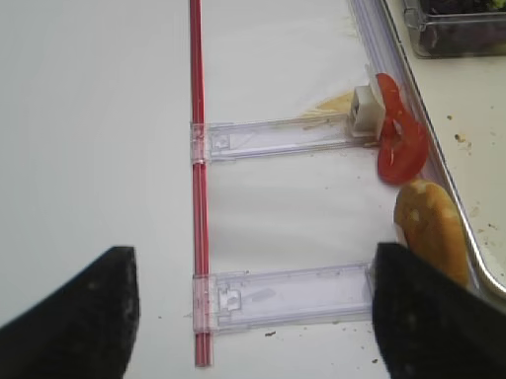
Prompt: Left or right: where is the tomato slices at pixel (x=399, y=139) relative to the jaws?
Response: Right.

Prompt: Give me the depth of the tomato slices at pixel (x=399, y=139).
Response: Approx. 37.6 cm.

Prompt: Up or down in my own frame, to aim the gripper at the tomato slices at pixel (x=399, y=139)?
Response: Down.

